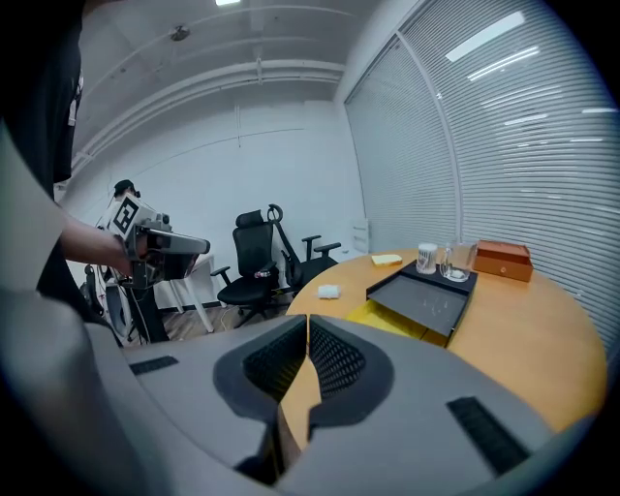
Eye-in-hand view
Input: Give me the range from the camera to the spot at pixel (x=319, y=258). Use m. Return JSON.
Output: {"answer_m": 1.67}
Input: Kindly provide the distance between the spot at pixel (x=253, y=118) and the spot at pixel (x=362, y=112). Use m. Return JSON.
Output: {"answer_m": 1.37}
Input: Find the depth of the spot at pixel (x=362, y=112). Use m. Return JSON.
Output: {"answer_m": 1.21}
Input: Please compare the spot at pixel (x=211, y=338) and the spot at pixel (x=213, y=238) and say which is nearer to the camera. Return JSON.
Output: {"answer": "spot at pixel (x=211, y=338)"}
Input: Work out how far the spot at pixel (x=445, y=266) is from the camera's viewpoint. Use m. Return JSON.
Output: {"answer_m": 0.29}
Input: I want to know how far the spot at pixel (x=253, y=118) is from the camera. Use m. Return JSON.
Output: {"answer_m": 1.50}
Input: What's the distance to the spot at pixel (x=399, y=318) from the camera position? Use m. Return JSON.
Output: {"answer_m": 0.30}
Input: What's the as-the-crow-flies distance from the spot at pixel (x=399, y=318) to the spot at pixel (x=211, y=338)? Use m. Return JSON.
Output: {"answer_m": 0.38}
